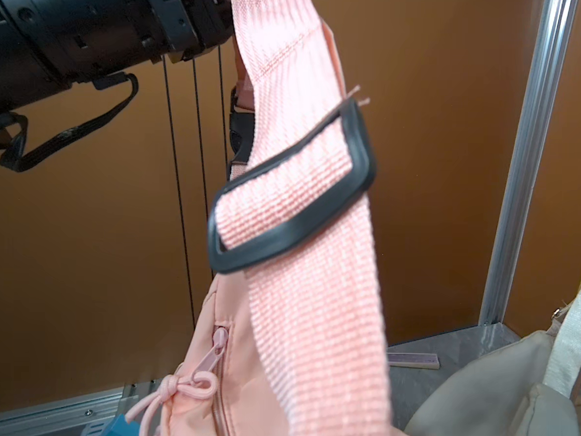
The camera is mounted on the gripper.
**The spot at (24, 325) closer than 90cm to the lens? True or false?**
True

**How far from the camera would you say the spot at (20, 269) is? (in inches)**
21.3in

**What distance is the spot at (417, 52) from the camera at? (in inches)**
21.7in

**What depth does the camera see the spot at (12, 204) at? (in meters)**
0.515m

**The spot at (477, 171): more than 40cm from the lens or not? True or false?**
True

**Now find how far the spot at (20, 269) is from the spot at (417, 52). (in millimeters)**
687mm

